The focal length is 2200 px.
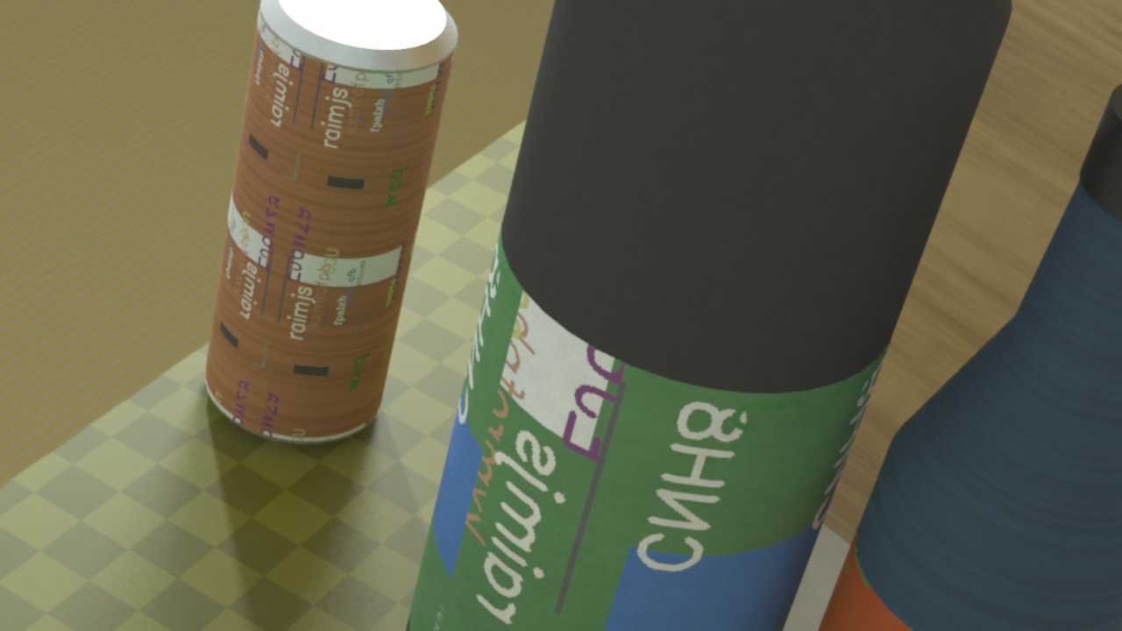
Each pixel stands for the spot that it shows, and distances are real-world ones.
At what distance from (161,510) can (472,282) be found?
0.523 ft

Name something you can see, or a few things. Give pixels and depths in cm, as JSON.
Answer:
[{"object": "can", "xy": [325, 211], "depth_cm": 59.1}]

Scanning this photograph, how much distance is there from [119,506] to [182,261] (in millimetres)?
1650

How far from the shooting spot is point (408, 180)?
0.60 m

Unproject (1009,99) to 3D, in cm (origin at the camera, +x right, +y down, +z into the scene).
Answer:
(11.7, -5.6, 57.3)

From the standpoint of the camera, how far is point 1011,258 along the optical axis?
58.8 cm

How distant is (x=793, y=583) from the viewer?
19.65 inches

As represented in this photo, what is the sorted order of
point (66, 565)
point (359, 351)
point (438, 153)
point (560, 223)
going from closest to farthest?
point (560, 223) → point (66, 565) → point (359, 351) → point (438, 153)

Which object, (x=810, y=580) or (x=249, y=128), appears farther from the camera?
(x=810, y=580)

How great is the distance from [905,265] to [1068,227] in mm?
37

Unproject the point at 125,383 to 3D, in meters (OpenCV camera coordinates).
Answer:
(-0.407, 0.063, 2.057)

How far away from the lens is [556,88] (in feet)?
1.43

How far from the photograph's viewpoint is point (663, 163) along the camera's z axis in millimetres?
417

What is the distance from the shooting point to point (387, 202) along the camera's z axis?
1.953 ft

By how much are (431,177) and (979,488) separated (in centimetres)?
204.1

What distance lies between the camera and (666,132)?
41.4cm

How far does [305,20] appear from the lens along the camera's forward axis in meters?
0.57

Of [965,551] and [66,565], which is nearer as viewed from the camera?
[965,551]
